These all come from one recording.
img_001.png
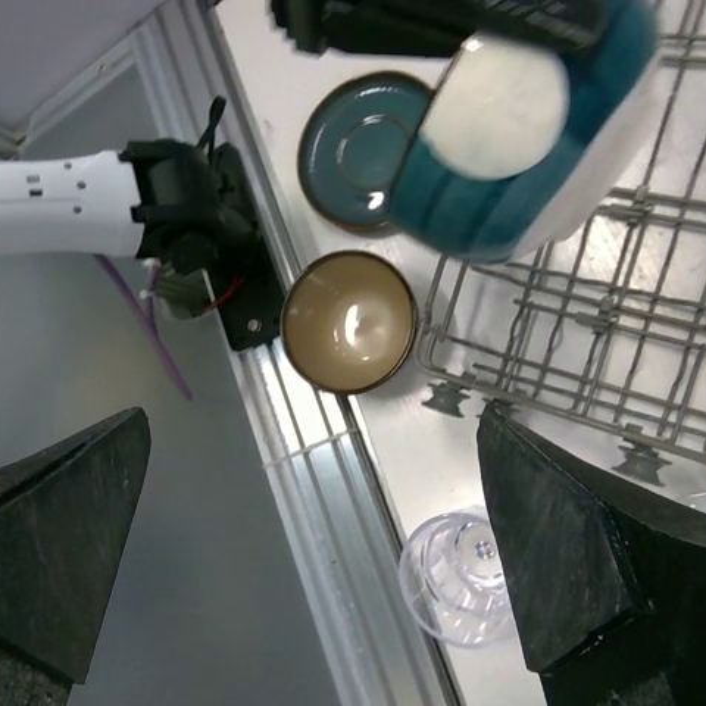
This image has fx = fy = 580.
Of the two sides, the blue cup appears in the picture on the right.
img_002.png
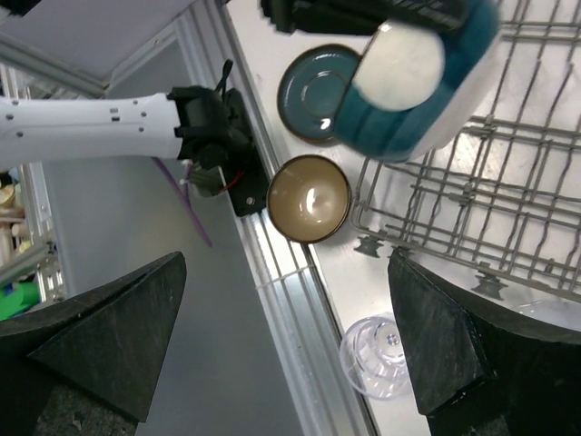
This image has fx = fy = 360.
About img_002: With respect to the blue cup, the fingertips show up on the left side of the frame.
